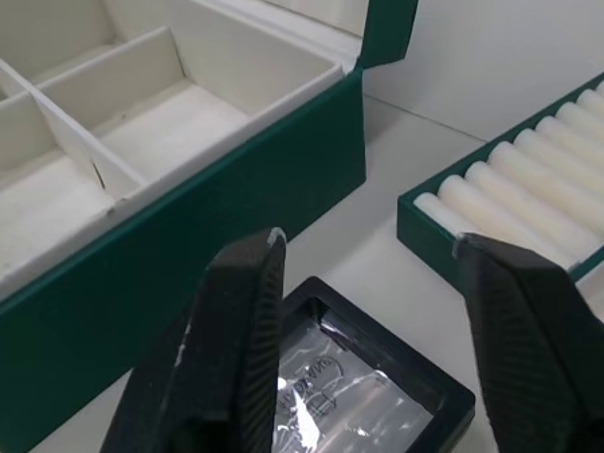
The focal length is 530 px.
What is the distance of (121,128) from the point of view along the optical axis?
0.933 feet

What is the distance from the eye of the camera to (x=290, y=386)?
0.590 feet

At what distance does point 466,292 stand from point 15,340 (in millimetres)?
125

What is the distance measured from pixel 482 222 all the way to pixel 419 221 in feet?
0.08

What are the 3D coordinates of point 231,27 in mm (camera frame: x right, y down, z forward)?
(-34, -96, 252)

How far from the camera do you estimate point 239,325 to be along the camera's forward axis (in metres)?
0.07

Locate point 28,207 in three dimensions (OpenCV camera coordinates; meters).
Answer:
(-0.129, -0.009, 0.256)

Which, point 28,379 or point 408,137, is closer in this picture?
point 28,379

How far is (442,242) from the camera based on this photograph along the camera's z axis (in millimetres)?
195

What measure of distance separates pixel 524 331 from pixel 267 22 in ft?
0.68

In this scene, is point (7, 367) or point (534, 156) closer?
point (7, 367)

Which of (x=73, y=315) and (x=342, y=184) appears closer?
(x=73, y=315)

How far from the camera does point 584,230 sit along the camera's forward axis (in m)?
0.19

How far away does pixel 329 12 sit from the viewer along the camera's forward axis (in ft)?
0.77

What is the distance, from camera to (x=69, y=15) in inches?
12.59

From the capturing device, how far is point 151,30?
1.021 ft

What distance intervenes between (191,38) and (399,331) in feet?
0.64

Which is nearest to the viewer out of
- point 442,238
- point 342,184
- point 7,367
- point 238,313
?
point 238,313

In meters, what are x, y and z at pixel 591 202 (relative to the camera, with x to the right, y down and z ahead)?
(0.112, -0.009, 0.196)

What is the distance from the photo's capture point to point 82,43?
1.103 ft

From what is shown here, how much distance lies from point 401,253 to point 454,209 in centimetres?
2.8

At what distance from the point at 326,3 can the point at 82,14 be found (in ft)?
0.58

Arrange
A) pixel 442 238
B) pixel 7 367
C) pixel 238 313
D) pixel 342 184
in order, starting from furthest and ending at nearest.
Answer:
pixel 342 184 > pixel 442 238 > pixel 7 367 > pixel 238 313
